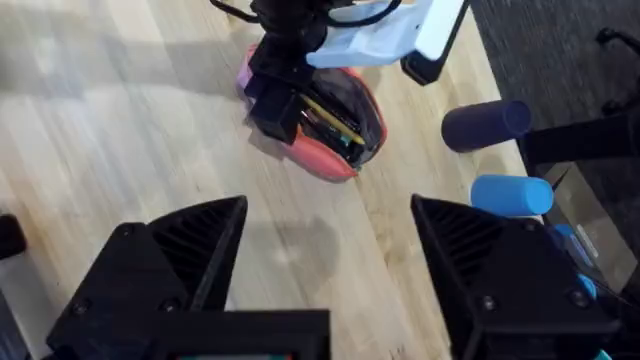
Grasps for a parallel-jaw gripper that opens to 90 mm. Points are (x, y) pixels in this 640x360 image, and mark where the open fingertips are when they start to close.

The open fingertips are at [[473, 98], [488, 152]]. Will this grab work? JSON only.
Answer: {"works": false, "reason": "slips"}

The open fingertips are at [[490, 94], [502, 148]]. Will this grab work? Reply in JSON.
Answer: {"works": true}

